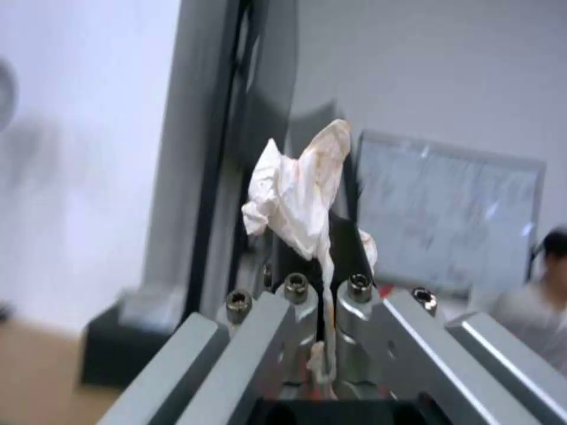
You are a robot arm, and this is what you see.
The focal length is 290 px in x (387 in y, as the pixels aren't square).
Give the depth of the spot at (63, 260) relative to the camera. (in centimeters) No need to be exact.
roughly 73 cm
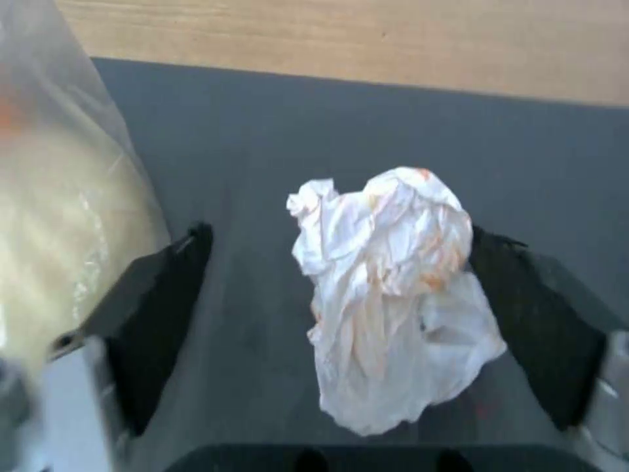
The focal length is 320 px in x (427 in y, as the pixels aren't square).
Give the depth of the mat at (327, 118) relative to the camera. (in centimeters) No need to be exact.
roughly 17 cm
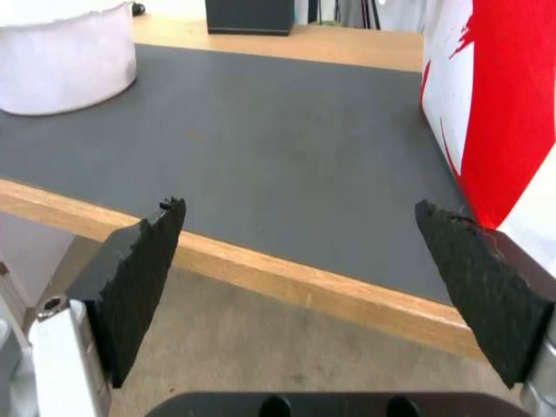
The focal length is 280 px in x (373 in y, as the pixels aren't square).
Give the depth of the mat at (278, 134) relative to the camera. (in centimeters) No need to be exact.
roughly 35 cm
